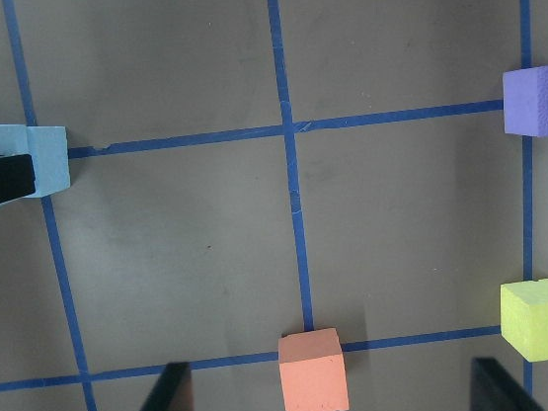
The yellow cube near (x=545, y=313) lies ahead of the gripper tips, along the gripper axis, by 0.267 meters.
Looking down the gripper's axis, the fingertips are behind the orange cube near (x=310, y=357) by 0.268 meters.
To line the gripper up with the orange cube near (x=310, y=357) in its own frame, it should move 0.003 meters to the right and 0.119 meters down.
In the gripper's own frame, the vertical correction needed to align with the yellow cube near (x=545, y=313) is 0.075 meters down.
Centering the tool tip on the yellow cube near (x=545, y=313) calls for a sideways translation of 0.225 meters to the right.
